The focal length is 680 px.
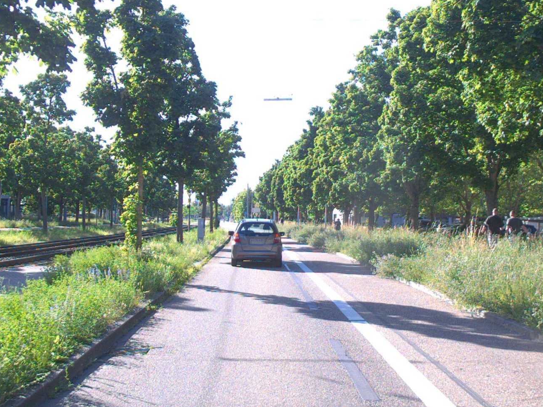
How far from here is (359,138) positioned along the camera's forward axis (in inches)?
1576

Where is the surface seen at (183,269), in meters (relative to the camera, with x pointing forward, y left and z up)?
(17.48, 2.28, -1.63)

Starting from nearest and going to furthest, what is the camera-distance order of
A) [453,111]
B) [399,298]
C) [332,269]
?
[399,298]
[332,269]
[453,111]

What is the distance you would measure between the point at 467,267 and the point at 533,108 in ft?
27.9

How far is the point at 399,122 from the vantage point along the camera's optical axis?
31.9 m

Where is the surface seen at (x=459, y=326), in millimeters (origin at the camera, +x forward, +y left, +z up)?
(9856, -2758, -1719)

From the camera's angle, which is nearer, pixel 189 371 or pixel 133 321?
pixel 189 371

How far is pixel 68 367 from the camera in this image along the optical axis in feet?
21.4

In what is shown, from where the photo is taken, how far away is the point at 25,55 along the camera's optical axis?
9.30 metres

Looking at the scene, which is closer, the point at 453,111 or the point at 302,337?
the point at 302,337

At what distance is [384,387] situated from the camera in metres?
6.29

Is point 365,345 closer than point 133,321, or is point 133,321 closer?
point 365,345

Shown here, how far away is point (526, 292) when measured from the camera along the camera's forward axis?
10462 mm

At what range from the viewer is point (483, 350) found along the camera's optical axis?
317 inches

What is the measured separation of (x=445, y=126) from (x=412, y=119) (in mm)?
1582

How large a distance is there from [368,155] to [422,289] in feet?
80.9

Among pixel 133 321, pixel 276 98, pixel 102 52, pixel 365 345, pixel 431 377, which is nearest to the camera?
pixel 431 377

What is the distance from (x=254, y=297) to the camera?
13239 mm

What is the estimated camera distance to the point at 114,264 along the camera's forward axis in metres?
14.1

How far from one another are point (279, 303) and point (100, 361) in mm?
5422

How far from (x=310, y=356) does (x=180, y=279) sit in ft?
27.2

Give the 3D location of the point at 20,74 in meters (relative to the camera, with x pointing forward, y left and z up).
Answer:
(9.25, 3.41, 1.67)

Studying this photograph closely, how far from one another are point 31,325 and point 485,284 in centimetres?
750
